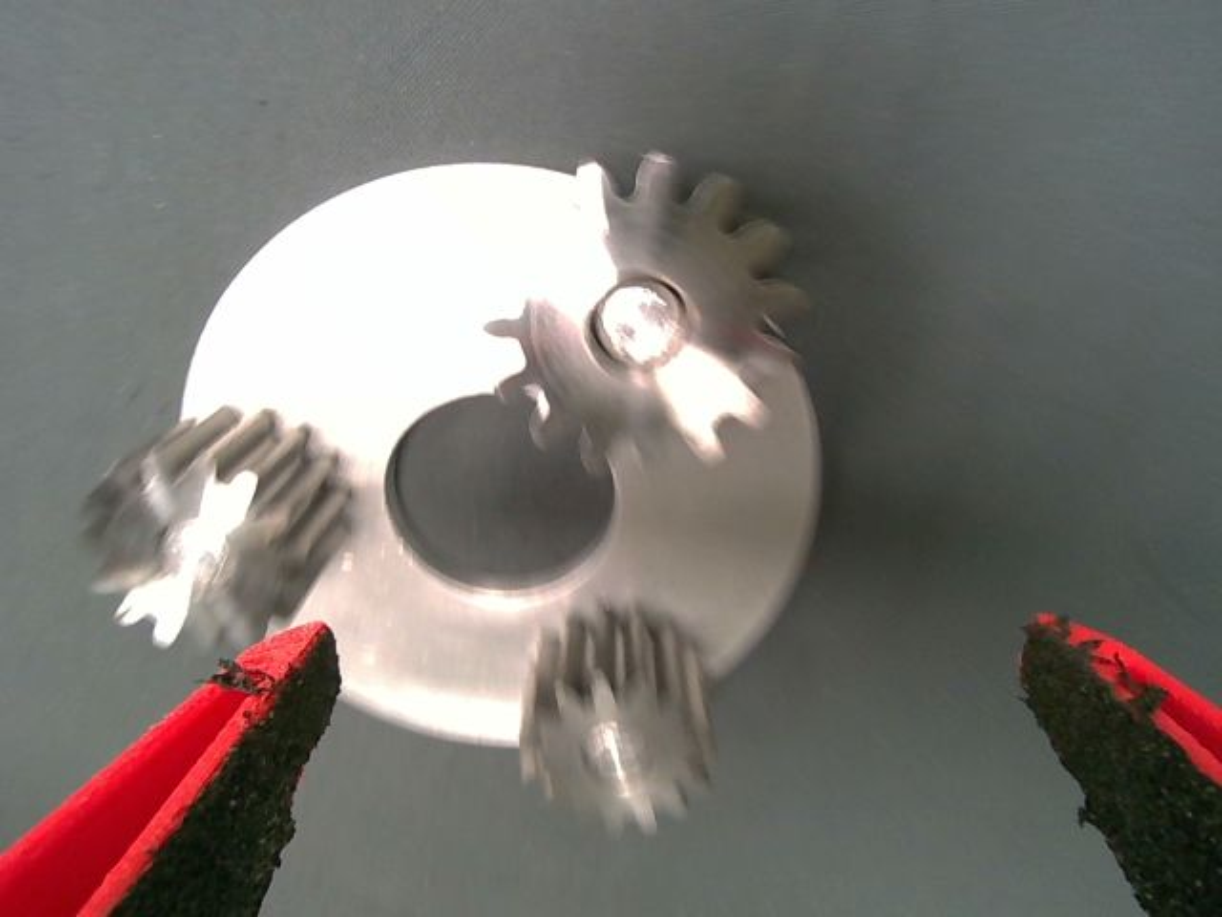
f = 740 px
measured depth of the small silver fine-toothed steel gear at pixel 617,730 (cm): 15
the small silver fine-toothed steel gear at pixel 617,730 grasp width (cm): 4
